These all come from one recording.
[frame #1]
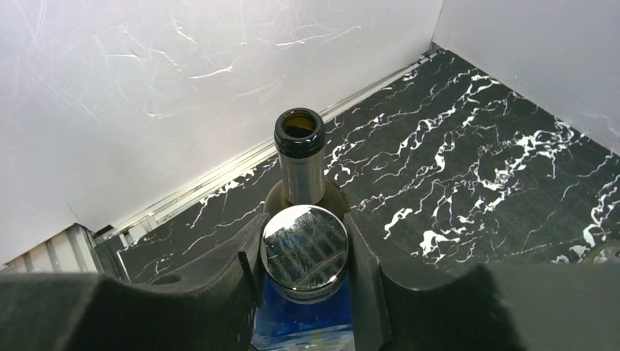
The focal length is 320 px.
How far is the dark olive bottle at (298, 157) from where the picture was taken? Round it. ~7 in
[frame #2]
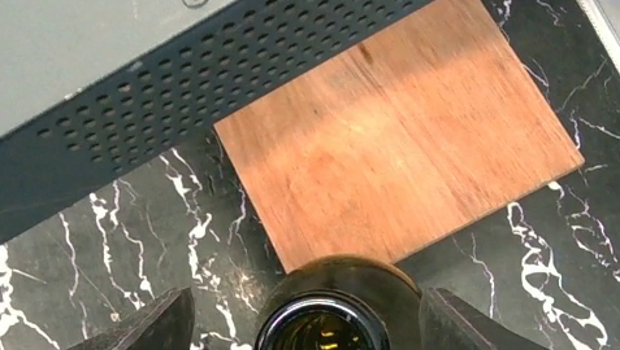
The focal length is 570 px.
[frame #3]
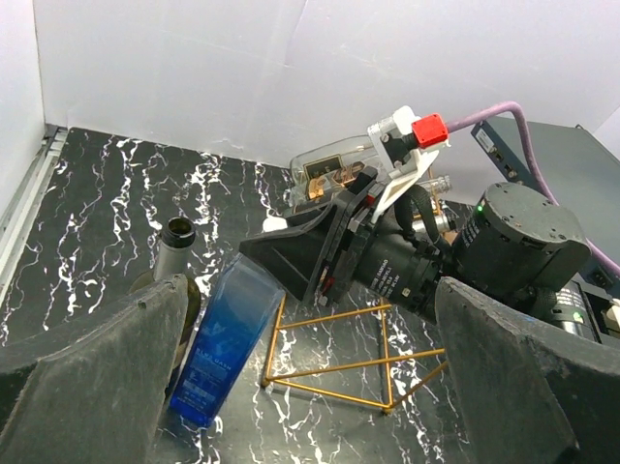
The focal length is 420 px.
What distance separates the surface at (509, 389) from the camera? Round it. ~4 in
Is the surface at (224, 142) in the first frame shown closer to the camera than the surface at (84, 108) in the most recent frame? Yes
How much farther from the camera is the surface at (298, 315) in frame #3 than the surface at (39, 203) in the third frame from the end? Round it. 12 in
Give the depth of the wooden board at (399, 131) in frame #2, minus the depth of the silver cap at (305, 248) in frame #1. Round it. 12 in
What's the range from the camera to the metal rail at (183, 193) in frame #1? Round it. ~21 in
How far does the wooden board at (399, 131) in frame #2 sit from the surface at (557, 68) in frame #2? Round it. ~5 in
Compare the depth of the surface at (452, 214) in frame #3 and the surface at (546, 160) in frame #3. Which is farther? The surface at (452, 214) in frame #3
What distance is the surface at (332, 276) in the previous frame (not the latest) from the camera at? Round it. ~8 in
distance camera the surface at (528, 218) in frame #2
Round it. ~16 in
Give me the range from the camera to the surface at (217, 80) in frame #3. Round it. ~31 in
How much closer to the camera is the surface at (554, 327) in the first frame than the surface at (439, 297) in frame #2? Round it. 4 in
